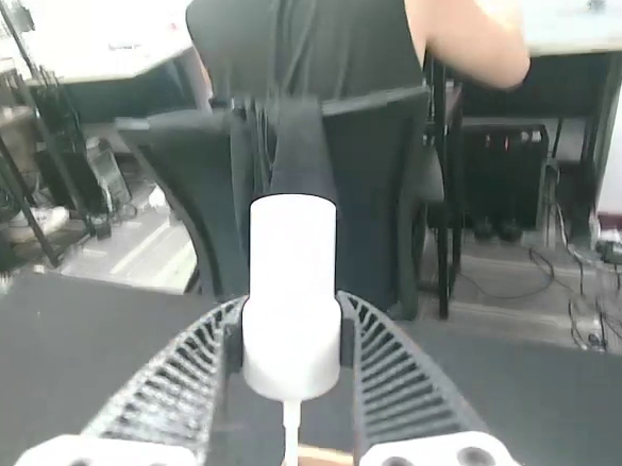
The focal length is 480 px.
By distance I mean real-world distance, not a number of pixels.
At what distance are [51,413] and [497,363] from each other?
0.437 m

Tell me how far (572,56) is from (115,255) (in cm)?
179.2

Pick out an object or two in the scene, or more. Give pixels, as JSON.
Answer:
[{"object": "black chair", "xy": [340, 185]}]

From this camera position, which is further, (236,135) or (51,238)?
(51,238)

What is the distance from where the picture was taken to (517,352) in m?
0.451

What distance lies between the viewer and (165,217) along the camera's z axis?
219.9cm

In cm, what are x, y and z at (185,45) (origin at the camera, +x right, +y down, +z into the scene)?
(-55.7, -83.5, 213.0)

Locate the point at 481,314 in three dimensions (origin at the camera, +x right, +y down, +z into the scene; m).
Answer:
(0.504, 0.242, 1.435)

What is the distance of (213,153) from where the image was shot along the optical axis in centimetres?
66.4

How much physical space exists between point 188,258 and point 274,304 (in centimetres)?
183.4

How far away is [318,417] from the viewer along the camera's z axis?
432mm

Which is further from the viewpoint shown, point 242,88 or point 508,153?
point 508,153

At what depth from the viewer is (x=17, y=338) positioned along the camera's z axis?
59.4 centimetres

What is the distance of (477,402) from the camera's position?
416mm

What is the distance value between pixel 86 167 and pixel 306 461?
85.10 inches

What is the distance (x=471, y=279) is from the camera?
1562 millimetres

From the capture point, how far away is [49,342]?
1.898 feet

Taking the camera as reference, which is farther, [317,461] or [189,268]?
[189,268]
